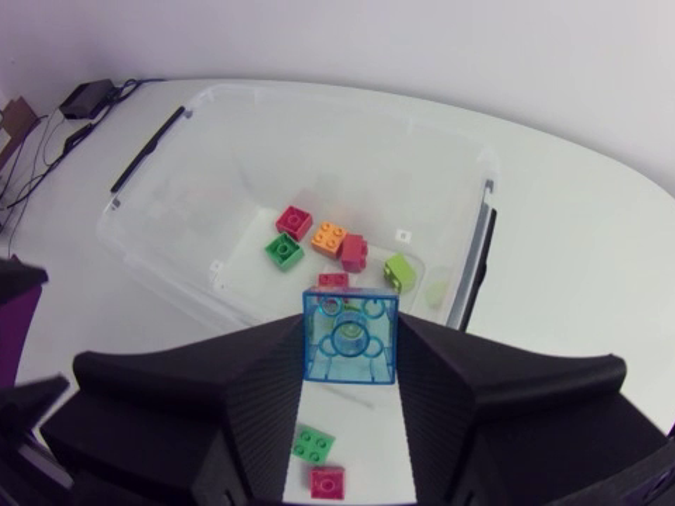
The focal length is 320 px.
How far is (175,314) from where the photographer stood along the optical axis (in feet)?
1.19

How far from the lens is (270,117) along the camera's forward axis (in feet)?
0.89

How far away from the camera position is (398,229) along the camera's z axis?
0.32 meters

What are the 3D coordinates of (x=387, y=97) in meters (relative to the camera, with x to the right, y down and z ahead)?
(0.082, -0.262, 0.491)

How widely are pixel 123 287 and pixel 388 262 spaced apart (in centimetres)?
37.5

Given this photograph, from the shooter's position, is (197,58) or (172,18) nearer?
(172,18)

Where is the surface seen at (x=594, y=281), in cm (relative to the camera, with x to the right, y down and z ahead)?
(32.4, 4.2, 31.0)

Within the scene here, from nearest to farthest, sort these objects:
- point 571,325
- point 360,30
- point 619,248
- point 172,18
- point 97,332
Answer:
point 571,325 < point 619,248 < point 97,332 < point 360,30 < point 172,18

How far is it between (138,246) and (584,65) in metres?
0.60

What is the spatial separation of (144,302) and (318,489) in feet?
1.04

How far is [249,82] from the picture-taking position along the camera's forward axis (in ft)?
1.86

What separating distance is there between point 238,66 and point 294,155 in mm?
422

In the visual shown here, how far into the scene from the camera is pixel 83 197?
49.6 centimetres

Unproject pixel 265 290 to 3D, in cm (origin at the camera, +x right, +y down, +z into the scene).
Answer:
(-8.4, 4.4, 36.5)

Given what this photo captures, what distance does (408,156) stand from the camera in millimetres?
241

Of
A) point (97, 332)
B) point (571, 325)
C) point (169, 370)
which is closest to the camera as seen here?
point (169, 370)

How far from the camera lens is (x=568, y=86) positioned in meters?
0.34

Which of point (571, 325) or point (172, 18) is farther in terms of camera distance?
point (172, 18)

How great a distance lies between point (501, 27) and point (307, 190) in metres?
0.36

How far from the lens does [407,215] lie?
29.7 centimetres

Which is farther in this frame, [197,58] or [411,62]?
[197,58]

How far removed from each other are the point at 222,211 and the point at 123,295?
0.21 meters

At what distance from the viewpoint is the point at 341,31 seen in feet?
1.40
